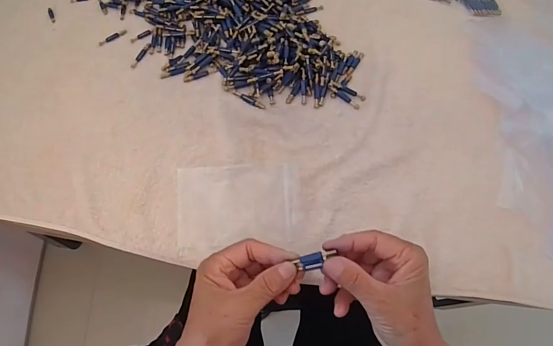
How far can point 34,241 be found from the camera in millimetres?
1069

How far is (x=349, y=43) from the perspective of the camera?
0.474 meters

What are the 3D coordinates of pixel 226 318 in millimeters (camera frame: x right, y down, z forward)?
(-36, 106, 272)

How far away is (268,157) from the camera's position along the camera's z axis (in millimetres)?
403

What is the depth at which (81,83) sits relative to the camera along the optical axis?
0.445m

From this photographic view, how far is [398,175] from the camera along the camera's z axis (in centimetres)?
40.6

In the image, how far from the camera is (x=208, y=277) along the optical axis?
0.301m

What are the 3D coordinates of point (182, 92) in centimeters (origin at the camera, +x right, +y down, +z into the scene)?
(-10.6, -9.5, 43.7)

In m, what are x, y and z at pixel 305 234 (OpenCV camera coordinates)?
(0.028, 0.058, 0.372)

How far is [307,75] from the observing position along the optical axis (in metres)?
0.437

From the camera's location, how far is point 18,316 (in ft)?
3.191

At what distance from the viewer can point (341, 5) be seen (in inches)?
19.82

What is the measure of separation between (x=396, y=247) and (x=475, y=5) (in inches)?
18.10
